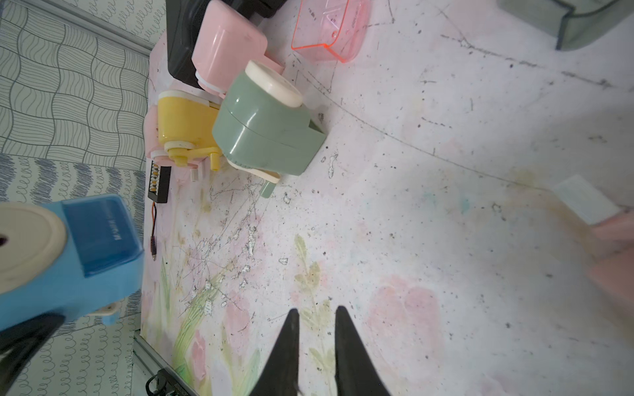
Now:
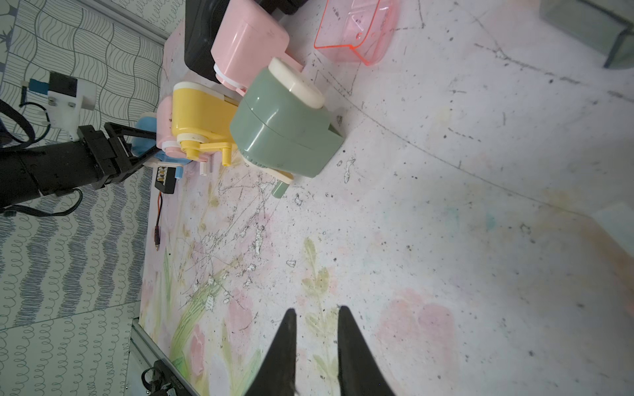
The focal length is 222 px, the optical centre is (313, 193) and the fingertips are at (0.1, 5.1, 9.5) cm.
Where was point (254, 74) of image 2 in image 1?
[232, 78]
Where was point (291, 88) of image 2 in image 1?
[268, 89]
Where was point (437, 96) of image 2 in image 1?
[409, 87]
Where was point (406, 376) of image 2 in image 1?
[397, 360]
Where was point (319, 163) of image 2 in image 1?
[304, 161]
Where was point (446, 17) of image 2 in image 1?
[414, 11]
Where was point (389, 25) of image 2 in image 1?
[361, 22]
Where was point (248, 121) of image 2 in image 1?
[229, 125]
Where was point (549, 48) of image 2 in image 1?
[508, 34]
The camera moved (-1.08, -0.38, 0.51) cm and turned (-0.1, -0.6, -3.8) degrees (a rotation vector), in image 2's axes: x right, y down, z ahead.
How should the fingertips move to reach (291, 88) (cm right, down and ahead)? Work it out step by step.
Match in image 1: (268, 89)
Lens distortion: small
Without the rotation = (268, 89) rotated by (0.1, 0.6, 3.8) degrees = (277, 86)
Parallax in x = 277 - 291 = -14 px
Pixels from centre = 277 - 313 = -36 px
Depth = (focal length · move right - pixels from centre · move ahead) / parallax = (222 · (-1.08) - (-36) · 0.51) / (-14) = (-239.76 - (-18.36)) / (-14) = -221.4 / (-14) = 15.8 cm
Right of the camera ≈ -1.6 cm
Down from the camera ≈ -7.0 cm
From the fingertips = (right, down, depth) - fingertips = (-1.6, -7.0, 15.8) - (0.1, 5.1, 9.5) = (-1.7, -12.1, 6.3) cm
Between the fingers? no
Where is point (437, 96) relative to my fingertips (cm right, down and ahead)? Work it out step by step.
Match in image 1: (409, 87)
Lens distortion: small
Without the rotation = (409, 87) rotated by (0.1, 0.6, 3.8) degrees = (419, 93)
Parallax in x = 419 - 437 = -18 px
Pixels from centre = 419 - 313 = 106 px
Depth = (focal length · move right - pixels from centre · move ahead) / parallax = (222 · (-1.08) - 106 · 0.51) / (-18) = (-239.76 - 54.06) / (-18) = -293.82 / (-18) = 16.3 cm
Right of the camera ≈ 9.1 cm
Down from the camera ≈ -6.7 cm
From the fingertips = (right, down, depth) - fingertips = (9.1, -6.7, 16.3) - (0.1, 5.1, 9.5) = (9.0, -11.8, 6.8) cm
Between the fingers? no
